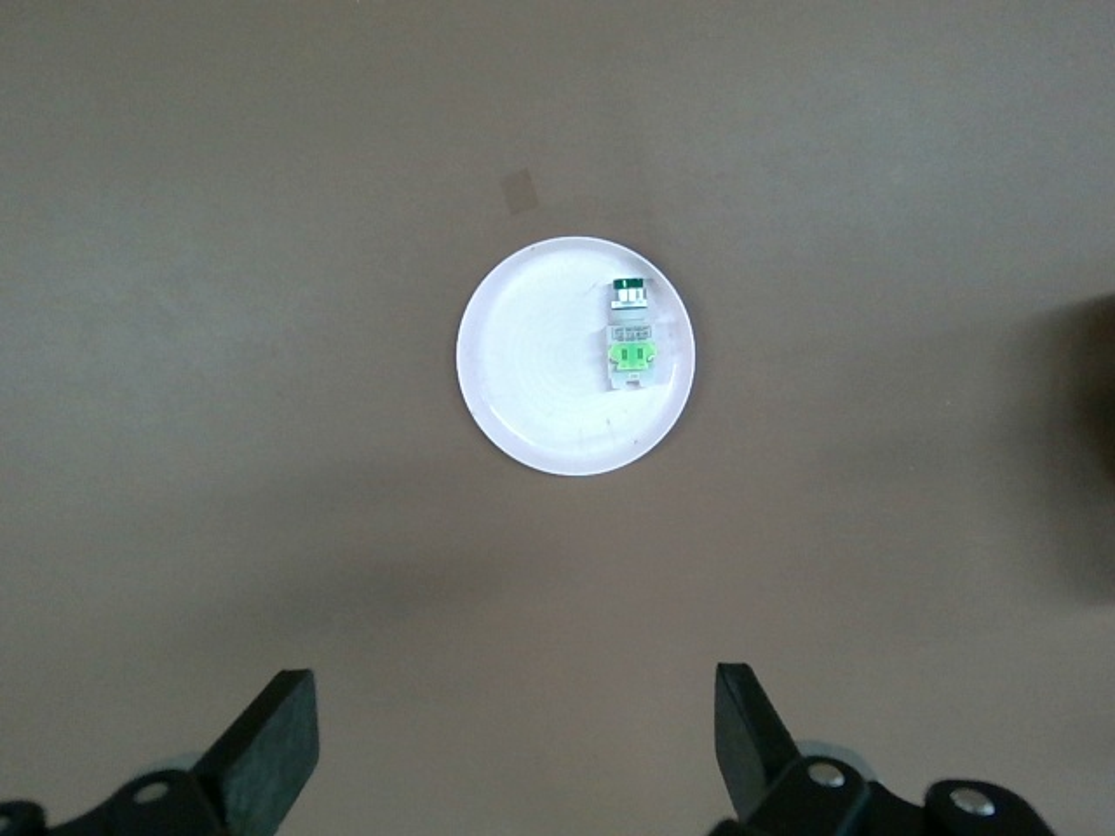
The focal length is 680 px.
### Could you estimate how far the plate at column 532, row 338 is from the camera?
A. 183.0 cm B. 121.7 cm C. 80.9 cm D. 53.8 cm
D.

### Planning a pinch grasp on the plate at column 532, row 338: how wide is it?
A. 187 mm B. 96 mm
A.

